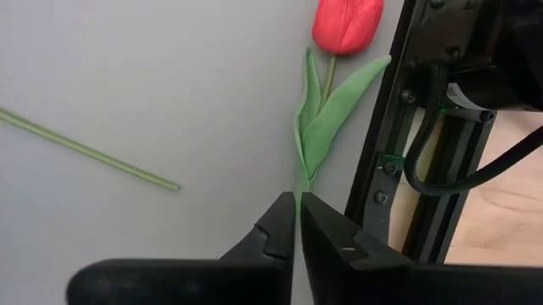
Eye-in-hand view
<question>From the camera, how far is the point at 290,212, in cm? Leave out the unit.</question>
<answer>8.3</answer>
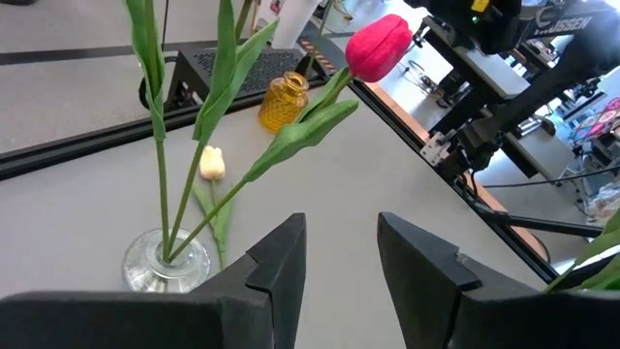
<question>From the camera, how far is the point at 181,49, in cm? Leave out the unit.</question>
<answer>102.5</answer>
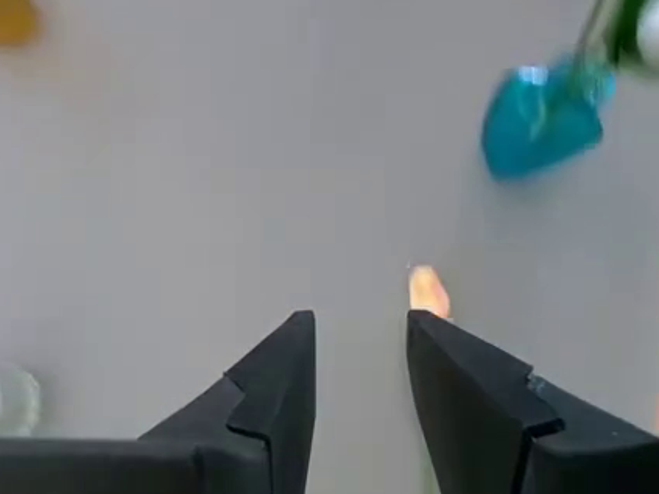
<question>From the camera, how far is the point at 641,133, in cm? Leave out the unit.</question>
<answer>52.5</answer>
